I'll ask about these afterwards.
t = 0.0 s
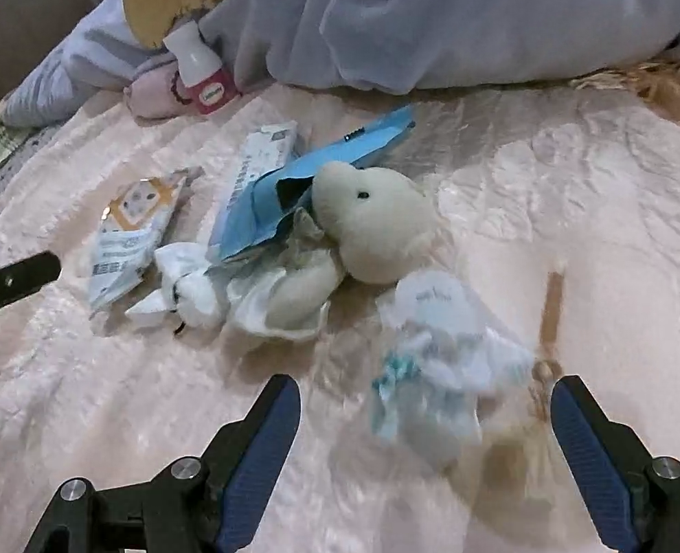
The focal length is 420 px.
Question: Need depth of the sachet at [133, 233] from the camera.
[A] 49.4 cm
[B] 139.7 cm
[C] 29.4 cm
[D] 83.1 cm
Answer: C

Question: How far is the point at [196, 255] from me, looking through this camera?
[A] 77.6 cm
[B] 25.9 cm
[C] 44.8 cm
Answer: B

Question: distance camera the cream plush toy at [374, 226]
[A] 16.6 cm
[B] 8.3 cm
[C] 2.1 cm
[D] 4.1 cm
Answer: A

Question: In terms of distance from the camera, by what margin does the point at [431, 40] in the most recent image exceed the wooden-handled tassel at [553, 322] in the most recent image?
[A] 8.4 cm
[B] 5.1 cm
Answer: B

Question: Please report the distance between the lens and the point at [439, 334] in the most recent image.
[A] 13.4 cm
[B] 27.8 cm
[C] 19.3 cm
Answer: A

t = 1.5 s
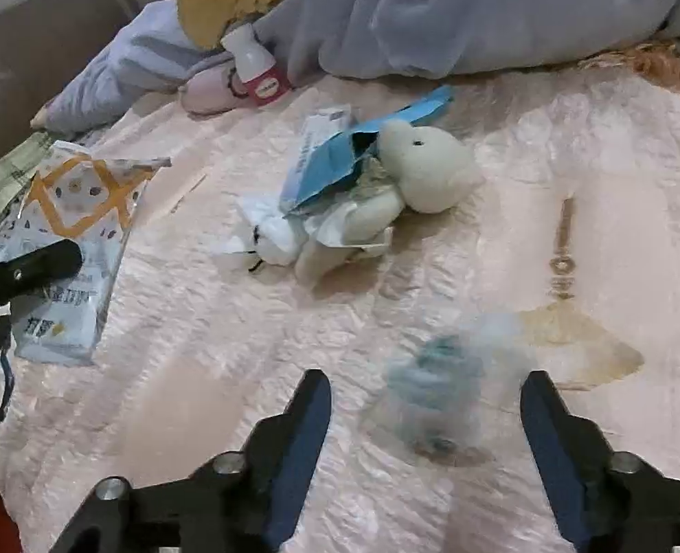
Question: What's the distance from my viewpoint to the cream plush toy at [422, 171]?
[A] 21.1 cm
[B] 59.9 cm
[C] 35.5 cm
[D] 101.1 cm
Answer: A

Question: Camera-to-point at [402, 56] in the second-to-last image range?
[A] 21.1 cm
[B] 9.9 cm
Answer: A

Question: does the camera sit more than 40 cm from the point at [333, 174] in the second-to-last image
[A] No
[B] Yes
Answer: A

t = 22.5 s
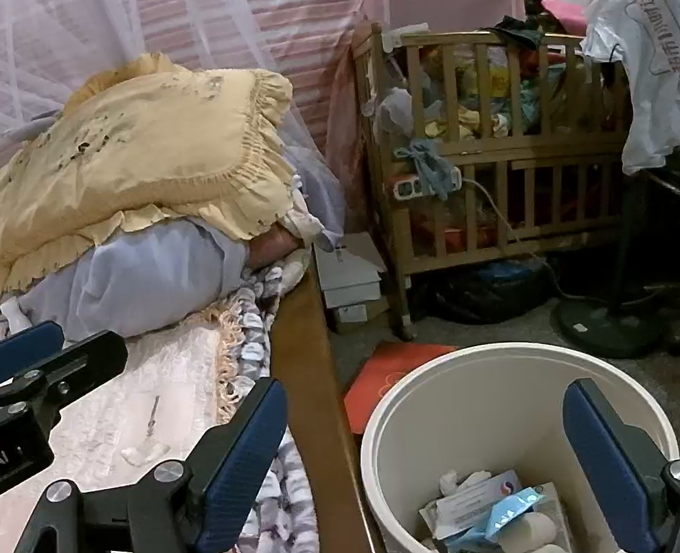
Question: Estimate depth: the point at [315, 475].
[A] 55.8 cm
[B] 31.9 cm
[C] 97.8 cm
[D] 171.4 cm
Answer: B

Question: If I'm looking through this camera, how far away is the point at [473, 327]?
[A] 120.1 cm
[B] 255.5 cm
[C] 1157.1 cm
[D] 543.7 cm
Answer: A

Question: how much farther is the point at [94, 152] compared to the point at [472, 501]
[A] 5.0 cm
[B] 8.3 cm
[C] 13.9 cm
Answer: C

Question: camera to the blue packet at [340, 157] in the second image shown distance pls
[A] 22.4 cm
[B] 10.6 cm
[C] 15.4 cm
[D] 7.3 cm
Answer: A

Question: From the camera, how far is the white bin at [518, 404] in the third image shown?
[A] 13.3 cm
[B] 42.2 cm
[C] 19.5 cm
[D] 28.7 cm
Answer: B

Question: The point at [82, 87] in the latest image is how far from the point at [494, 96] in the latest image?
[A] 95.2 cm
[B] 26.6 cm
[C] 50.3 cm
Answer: A

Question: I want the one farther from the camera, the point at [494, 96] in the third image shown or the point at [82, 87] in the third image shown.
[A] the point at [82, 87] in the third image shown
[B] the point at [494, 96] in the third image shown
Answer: B

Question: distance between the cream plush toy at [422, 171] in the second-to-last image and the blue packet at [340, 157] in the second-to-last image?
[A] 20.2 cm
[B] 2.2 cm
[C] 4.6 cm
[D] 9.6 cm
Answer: C

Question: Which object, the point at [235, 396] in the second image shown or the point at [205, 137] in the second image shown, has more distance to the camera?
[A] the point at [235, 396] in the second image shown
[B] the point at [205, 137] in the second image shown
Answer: B

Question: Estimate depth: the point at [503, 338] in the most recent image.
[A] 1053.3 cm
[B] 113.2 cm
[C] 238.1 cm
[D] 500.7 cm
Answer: B

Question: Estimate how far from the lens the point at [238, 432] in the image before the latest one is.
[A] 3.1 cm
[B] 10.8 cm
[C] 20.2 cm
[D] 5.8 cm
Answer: C

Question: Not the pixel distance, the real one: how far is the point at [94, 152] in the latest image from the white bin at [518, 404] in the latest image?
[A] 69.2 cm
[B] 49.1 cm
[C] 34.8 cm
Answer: A

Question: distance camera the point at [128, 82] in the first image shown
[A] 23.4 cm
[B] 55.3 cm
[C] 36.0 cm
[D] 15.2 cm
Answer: B

